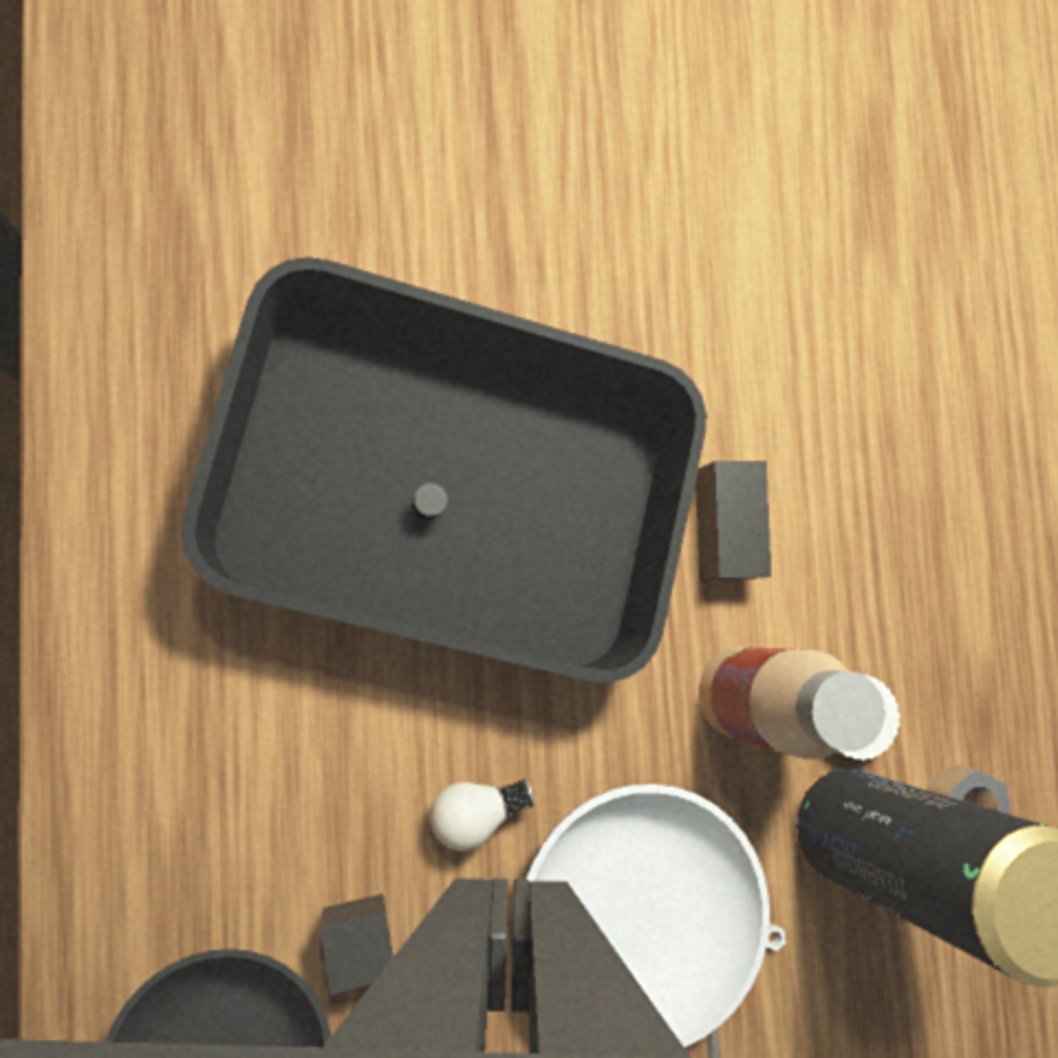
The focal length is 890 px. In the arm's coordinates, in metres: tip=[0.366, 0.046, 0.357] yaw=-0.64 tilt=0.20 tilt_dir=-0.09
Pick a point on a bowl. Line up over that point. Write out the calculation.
Bowl: pixel (223, 1003)
Going straight down, the gripper lands at: (410, 721)
Offset right in the image ~ -0.074 m
Offset up in the image ~ -0.116 m
Image right, in the arm's axes = (cos(yaw), sin(yaw)) = (cos(-0.64), sin(-0.64)) = (0.802, -0.597)
Image up, in the arm's axes = (-sin(yaw), cos(yaw)) = (0.597, 0.802)
Move = offset right * image right + offset up * image up = -0.074 * (0.802, -0.597) + (-0.116) * (0.597, 0.802) = (-0.129, -0.049) m
Goal = tip + move = (0.366, 0.046) + (-0.129, -0.049) = (0.237, -0.003) m
Length of the move = sqrt((-0.129)**2 + (-0.049)**2) = 0.138 m
Lined up already (within 0.02 m)? 0.138 >= 0.02, so no
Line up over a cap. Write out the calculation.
Cap: pixel (428, 501)
Going straight down, the gripper lands at: (410, 721)
Offset right in the image ~ 0.003 m
Offset up in the image ~ 0.098 m
Image right, in the arm's axes = (cos(yaw), sin(yaw)) = (cos(-0.64), sin(-0.64)) = (0.802, -0.597)
Image up, in the arm's axes = (-sin(yaw), cos(yaw)) = (0.597, 0.802)
Move = offset right * image right + offset up * image up = 0.003 * (0.802, -0.597) + 0.098 * (0.597, 0.802) = (0.061, 0.077) m
Goal = tip + move = (0.366, 0.046) + (0.061, 0.077) = (0.427, 0.123) m
Length of the move = sqrt(0.061**2 + 0.077**2) = 0.098 m
Lined up already (within 0.02 m)? 0.098 >= 0.02, so no
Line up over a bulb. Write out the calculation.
Bulb: pixel (477, 812)
Going straight down, the gripper lands at: (410, 721)
Offset right in the image ~ 0.027 m
Offset up in the image ~ -0.035 m
Image right, in the arm's axes = (cos(yaw), sin(yaw)) = (cos(-0.64), sin(-0.64)) = (0.802, -0.597)
Image up, in the arm's axes = (-sin(yaw), cos(yaw)) = (0.597, 0.802)
Move = offset right * image right + offset up * image up = 0.027 * (0.802, -0.597) + (-0.035) * (0.597, 0.802) = (0.001, -0.044) m
Goal = tip + move = (0.366, 0.046) + (0.001, -0.044) = (0.367, 0.002) m
Length of the move = sqrt(0.001**2 + (-0.044)**2) = 0.044 m
Lined up already (within 0.02 m)? 0.044 >= 0.02, so no
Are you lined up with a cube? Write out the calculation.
Cube: pixel (355, 942)
Going straight down, the gripper lands at: (410, 721)
Offset right in the image ~ -0.021 m
Offset up in the image ~ -0.086 m
Image right, in the arm's axes = (cos(yaw), sin(yaw)) = (cos(-0.64), sin(-0.64)) = (0.802, -0.597)
Image up, in the arm's axes = (-sin(yaw), cos(yaw)) = (0.597, 0.802)
Move = offset right * image right + offset up * image up = -0.021 * (0.802, -0.597) + (-0.086) * (0.597, 0.802) = (-0.068, -0.056) m
Goal = tip + move = (0.366, 0.046) + (-0.068, -0.056) = (0.298, -0.010) m
Length of the move = sqrt((-0.068)**2 + (-0.056)**2) = 0.088 m
Lined up (within 0.02 m)? 0.088 >= 0.02, so no
